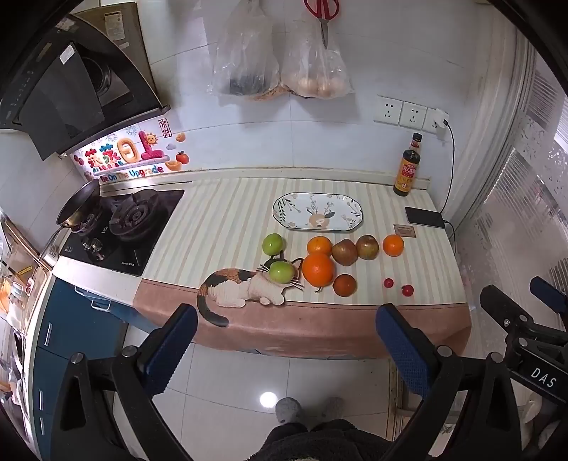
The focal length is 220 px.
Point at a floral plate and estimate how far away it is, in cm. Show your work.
Pixel: (296, 210)
Endpoints: (272, 209), (362, 214)
Span in pixels = √((362 − 272)² + (214 − 209)²) = 90 px
True span ≈ 28.3 cm
Distance = focal length × true span / span in pixels = 220 × 28.3 / 90 = 69.2 cm
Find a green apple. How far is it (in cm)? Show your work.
Pixel: (283, 271)
Endpoints: (268, 272), (295, 272)
Span in pixels = 295 − 268 = 27 px
True span ≈ 6.4 cm
Distance = focal length × true span / span in pixels = 220 × 6.4 / 27 = 52.1 cm
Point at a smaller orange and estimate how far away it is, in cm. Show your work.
Pixel: (320, 244)
Endpoints: (307, 244), (332, 246)
Span in pixels = √((332 − 307)² + (246 − 244)²) = 25 px
True span ≈ 6.5 cm
Distance = focal length × true span / span in pixels = 220 × 6.5 / 25 = 57.2 cm
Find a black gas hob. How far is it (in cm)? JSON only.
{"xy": [119, 240], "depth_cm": 67.6}
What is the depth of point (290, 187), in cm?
77.5
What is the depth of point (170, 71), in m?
0.468
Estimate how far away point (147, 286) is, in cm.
55.6
